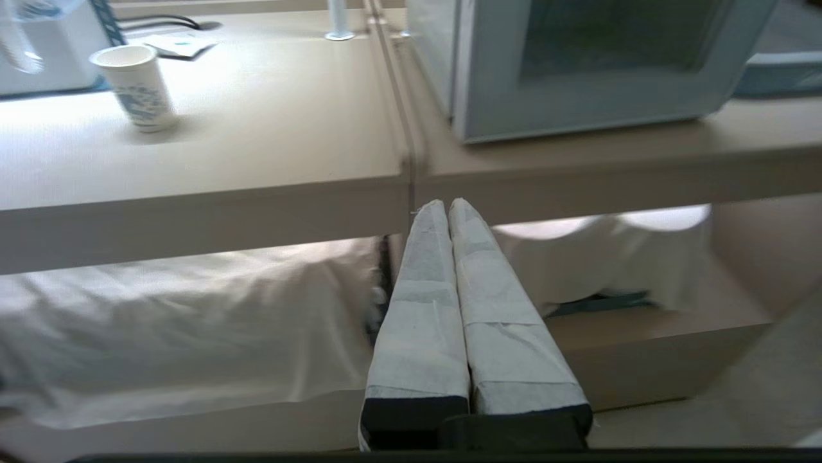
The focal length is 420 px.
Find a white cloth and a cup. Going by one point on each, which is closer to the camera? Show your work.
White cloth: at (175, 336), depth: about 78.9 cm
Cup: at (126, 63), depth: about 51.5 cm
Depths: 51.5 < 78.9
Closer: cup
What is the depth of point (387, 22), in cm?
87.3
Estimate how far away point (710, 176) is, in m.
0.577
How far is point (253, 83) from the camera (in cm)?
68.1
